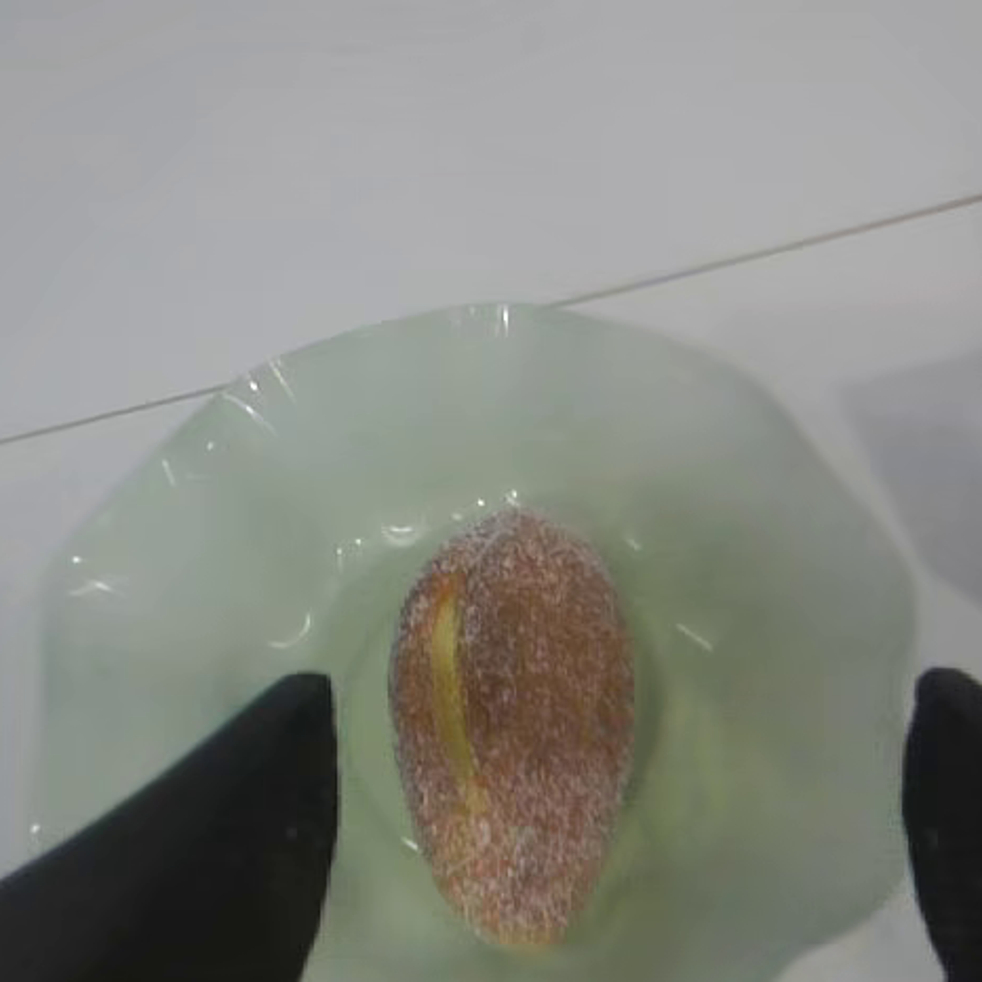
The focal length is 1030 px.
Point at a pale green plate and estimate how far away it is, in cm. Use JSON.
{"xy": [256, 557], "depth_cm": 29.5}
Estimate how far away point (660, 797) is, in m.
0.288
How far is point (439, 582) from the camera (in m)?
0.259
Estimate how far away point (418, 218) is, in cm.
40.2
